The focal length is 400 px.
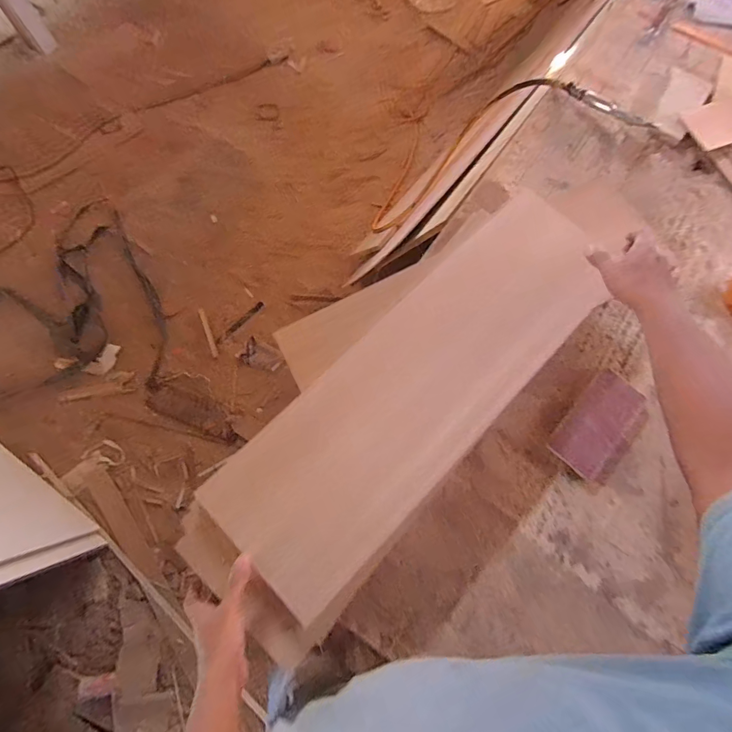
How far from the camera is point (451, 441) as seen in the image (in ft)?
1.96

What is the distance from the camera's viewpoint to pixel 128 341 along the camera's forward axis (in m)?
1.55

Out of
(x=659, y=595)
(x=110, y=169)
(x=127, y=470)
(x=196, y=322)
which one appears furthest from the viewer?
(x=110, y=169)

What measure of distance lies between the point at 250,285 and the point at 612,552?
148.5 cm

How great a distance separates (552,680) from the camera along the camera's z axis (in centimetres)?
32.3

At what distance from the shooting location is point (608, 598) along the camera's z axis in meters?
0.61

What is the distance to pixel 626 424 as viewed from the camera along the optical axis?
2.247 feet

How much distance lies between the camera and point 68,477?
1444mm

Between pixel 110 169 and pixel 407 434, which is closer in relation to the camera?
pixel 407 434

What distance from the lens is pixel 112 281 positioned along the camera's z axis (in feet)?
5.28

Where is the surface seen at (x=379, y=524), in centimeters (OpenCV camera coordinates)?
(1.9, 22.7, 56.9)

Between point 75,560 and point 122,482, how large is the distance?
279mm

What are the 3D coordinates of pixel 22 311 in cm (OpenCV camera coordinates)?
(-138.0, -21.7, 159.1)

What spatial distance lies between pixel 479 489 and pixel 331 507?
24.9 centimetres

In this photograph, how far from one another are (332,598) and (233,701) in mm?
150

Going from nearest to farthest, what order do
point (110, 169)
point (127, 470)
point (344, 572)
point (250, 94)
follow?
point (344, 572), point (127, 470), point (110, 169), point (250, 94)

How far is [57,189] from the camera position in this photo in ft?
5.92

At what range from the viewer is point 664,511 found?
0.66 metres

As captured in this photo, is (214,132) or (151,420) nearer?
(151,420)

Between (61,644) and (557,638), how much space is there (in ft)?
4.82

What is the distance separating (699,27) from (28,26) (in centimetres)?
272.9

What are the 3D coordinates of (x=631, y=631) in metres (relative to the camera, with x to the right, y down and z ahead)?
(0.404, 0.405, 0.605)
